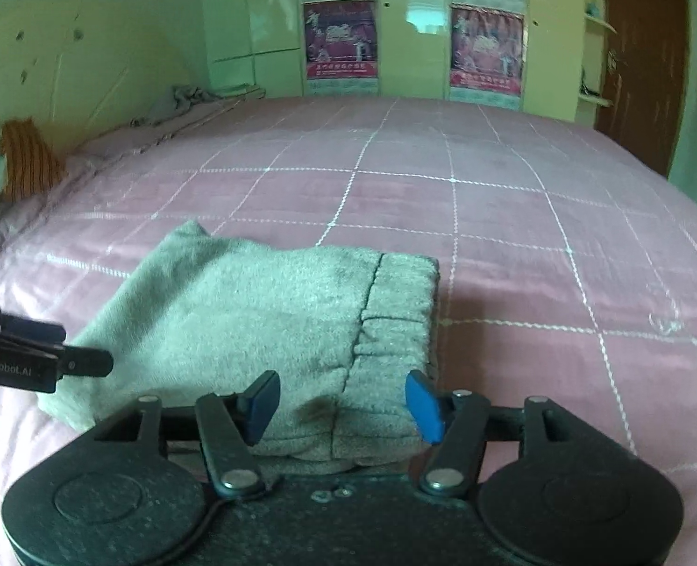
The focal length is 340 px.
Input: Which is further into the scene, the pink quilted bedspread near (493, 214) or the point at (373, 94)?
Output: The point at (373, 94)
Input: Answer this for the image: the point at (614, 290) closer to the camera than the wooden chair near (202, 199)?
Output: The camera can't see the wooden chair from here.
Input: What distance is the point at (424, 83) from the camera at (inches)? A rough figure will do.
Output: ~60 inches
